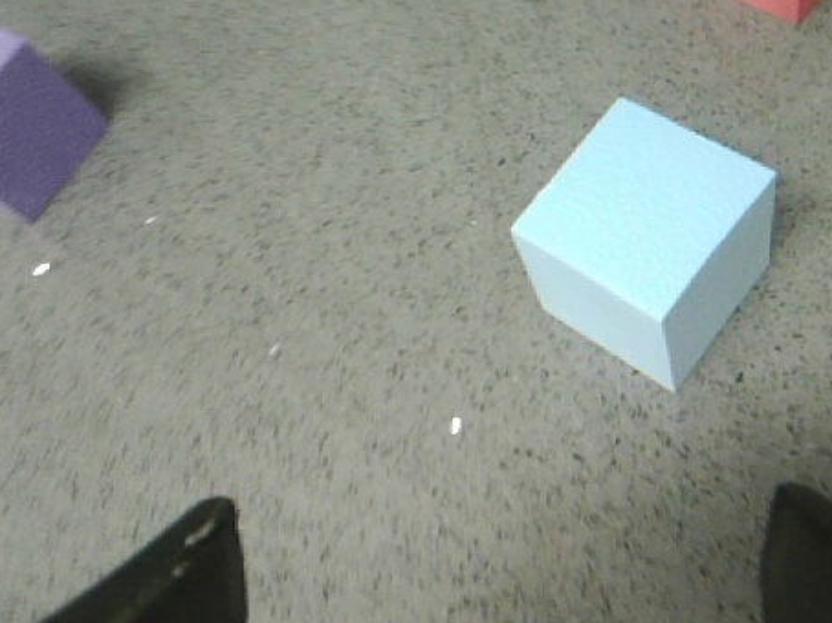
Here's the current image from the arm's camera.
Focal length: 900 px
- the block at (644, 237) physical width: 8 cm
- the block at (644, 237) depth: 28 cm
